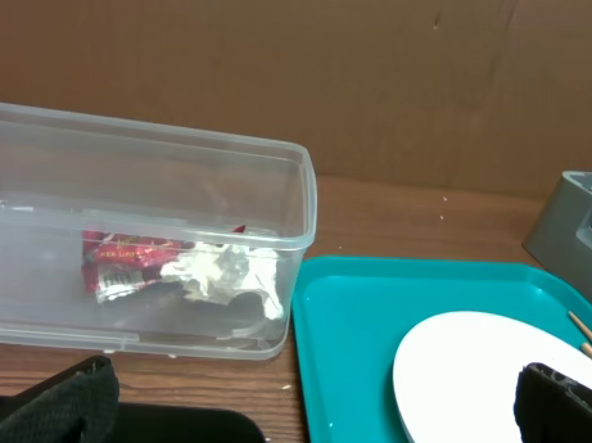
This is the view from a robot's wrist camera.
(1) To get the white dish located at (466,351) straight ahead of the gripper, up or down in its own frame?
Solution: You'd move down.
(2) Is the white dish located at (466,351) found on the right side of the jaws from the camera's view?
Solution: Yep
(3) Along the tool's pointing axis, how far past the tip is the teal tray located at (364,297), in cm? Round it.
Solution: Approx. 25 centimetres.
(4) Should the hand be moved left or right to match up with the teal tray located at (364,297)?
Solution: Right for the teal tray located at (364,297).
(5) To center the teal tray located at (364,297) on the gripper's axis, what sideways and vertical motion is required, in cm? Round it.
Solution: It's 4 centimetres to the right and 15 centimetres down.
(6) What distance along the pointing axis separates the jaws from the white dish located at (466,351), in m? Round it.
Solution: 0.19 metres along the approach axis.
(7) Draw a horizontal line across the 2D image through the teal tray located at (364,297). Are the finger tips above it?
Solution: Nope.
